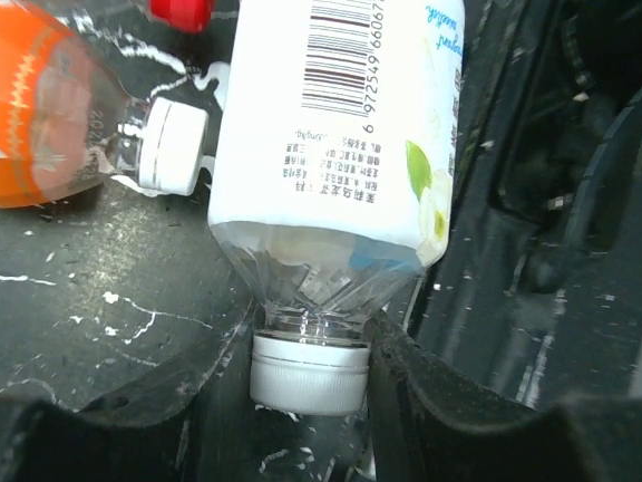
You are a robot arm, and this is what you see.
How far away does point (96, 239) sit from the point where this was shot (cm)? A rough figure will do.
Estimated at 19 cm.
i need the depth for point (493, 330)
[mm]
Somewhere near 226 mm.
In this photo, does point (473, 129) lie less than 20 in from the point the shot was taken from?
yes
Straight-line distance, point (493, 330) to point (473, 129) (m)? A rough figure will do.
Best guess: 0.10 m.
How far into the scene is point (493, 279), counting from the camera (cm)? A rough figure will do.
Roughly 23 cm from the viewpoint.
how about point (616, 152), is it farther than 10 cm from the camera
yes
